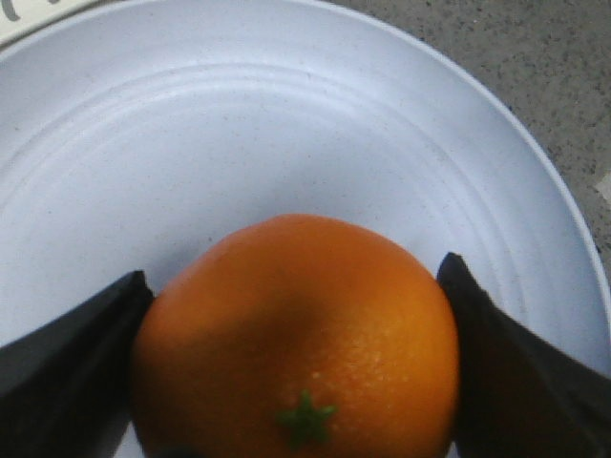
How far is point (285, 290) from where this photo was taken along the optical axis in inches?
3.40

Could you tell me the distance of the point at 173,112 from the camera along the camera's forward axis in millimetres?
177

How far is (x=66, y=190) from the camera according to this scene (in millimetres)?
167

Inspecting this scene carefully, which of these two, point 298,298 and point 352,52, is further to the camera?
point 352,52

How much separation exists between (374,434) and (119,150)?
0.446 ft

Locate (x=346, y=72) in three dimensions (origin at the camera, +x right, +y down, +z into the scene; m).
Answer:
(0.015, -0.052, 0.181)

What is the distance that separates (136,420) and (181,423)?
0.61 inches

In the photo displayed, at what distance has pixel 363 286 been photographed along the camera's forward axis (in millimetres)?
88

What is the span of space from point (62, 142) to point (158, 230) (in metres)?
0.045

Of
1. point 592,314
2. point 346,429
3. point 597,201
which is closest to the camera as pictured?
point 346,429

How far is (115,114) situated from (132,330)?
0.331 feet

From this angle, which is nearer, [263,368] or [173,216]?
[263,368]

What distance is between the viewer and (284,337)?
0.265 ft

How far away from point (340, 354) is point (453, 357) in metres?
0.028

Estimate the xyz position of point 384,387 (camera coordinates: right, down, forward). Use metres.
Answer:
(0.013, 0.030, 0.079)

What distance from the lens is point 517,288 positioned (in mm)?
163

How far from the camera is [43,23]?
7.19 inches

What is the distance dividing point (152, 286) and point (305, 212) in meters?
0.060

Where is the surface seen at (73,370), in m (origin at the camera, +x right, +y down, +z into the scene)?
(-0.038, 0.027, 0.077)

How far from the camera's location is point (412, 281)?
9.5 centimetres

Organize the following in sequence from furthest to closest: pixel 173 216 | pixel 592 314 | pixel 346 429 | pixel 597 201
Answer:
pixel 597 201 > pixel 173 216 > pixel 592 314 > pixel 346 429

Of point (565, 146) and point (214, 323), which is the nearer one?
point (214, 323)

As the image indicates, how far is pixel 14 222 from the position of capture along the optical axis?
0.528ft
